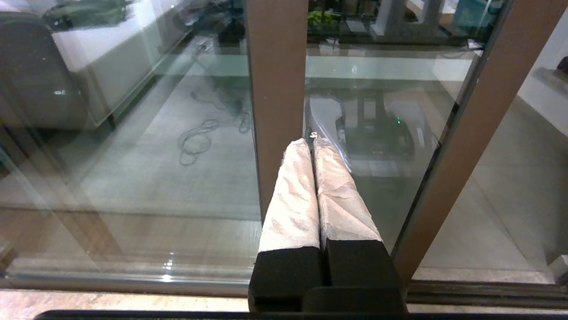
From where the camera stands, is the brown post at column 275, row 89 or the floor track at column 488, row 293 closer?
the brown post

